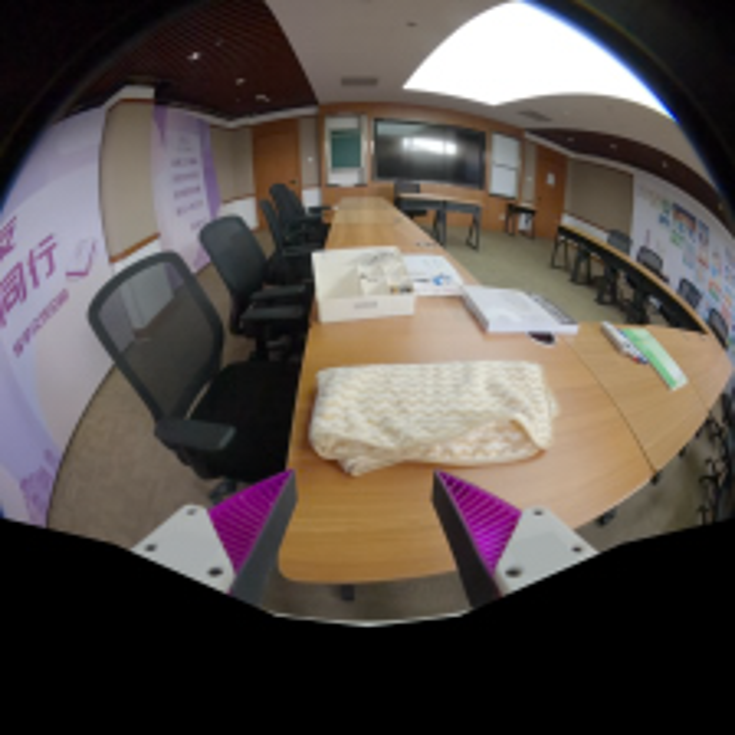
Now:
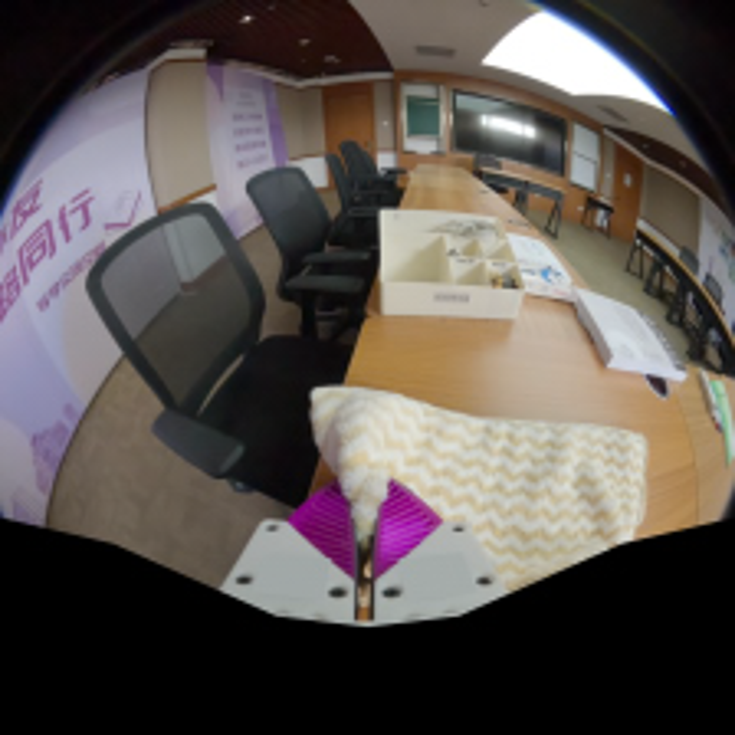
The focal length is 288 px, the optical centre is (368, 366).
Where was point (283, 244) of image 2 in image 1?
[233, 285]
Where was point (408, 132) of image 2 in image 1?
[332, 166]
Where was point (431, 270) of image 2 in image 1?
[350, 289]
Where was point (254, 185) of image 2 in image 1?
[205, 232]
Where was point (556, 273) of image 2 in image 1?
[446, 278]
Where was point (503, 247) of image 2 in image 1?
[399, 267]
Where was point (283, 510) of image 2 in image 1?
hidden
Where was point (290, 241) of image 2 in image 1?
[238, 282]
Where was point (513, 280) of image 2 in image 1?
[407, 288]
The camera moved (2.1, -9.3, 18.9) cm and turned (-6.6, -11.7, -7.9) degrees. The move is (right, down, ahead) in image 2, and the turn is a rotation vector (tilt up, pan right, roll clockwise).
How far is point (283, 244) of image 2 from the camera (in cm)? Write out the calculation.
Match in image 1: (233, 285)
Lens distortion: too large to triangulate
Depth by eye: about 98.2 cm
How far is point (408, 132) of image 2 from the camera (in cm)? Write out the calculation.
Match in image 1: (332, 166)
Lens distortion: too large to triangulate
Depth by eye: about 371.9 cm
